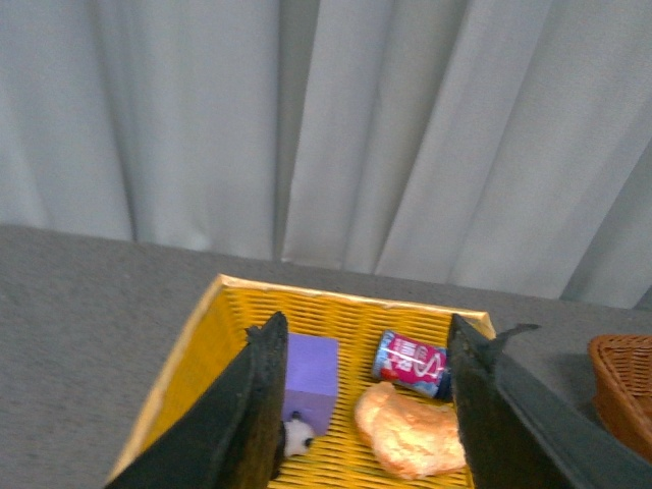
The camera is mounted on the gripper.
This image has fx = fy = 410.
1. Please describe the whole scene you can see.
A yellow bin with a few objects in it, including a purple block, a can lying on its side and a lumpy pale orange item, sits on a dark grey surface. Part of a reddish-brown container is visible at the right edge, and light grey curtains hang behind everything. My black gripper fingers reach in from the bottom of the view.
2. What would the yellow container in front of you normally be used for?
It is normally used for holding or storing things.
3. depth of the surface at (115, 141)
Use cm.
46.3 centimetres
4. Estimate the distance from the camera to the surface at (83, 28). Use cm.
39.3 centimetres
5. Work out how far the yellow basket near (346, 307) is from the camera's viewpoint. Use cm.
41.1 centimetres
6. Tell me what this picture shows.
It shows my dark gripper fingers over a yellow bin that holds a purple block, a can, a lumpy orange object and a small black and white item.
